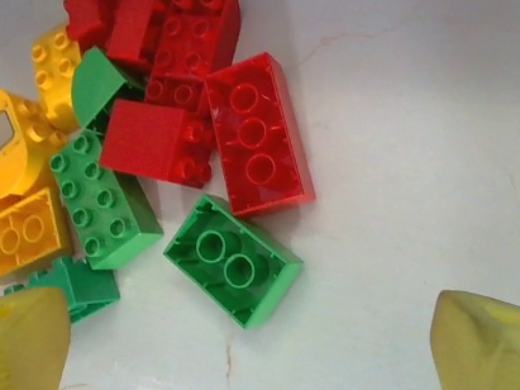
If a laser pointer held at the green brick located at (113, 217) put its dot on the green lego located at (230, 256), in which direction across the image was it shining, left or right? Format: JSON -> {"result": "right"}
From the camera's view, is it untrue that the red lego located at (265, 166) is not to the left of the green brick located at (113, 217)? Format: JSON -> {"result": "no"}
